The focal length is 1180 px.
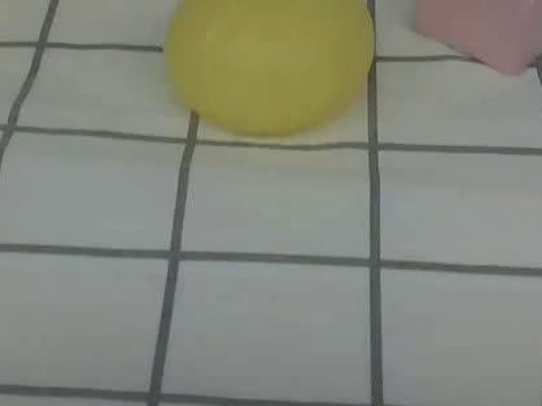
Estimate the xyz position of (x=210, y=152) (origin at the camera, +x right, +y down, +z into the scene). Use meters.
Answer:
(-0.016, -0.013, 0.311)

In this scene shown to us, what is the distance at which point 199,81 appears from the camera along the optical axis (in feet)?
0.999

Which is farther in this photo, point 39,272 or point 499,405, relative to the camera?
point 39,272

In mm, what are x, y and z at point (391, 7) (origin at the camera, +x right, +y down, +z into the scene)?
(36, -59, 356)

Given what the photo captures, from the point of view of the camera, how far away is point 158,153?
1.022 ft

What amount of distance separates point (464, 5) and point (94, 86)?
106 mm

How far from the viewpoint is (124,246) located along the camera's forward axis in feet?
0.950

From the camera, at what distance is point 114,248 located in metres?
0.289

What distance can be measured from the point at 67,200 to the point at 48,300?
3.2 cm

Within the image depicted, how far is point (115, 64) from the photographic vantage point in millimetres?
337

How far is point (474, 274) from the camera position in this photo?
0.923ft

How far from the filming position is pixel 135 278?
0.282 metres

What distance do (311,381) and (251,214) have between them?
0.170ft

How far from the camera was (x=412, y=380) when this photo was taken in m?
0.262

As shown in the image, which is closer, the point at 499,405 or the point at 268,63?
the point at 499,405

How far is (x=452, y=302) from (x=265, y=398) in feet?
0.164

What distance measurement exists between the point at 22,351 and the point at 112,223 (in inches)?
1.65

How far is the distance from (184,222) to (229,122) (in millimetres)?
33

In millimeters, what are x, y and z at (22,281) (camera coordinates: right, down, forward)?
(-59, 19, 282)

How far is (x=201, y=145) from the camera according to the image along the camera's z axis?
1.026ft
